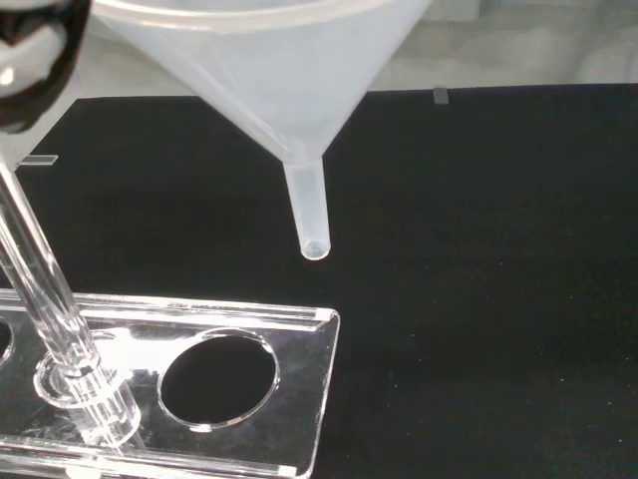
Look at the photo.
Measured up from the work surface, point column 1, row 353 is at 185 mm.
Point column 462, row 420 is 0 mm above the work surface.
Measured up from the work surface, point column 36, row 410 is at 186 mm.
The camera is 372 mm above the work surface.
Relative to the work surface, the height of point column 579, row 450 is 0 mm.
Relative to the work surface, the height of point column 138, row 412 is 185 mm.
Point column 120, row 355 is 186 mm above the work surface.
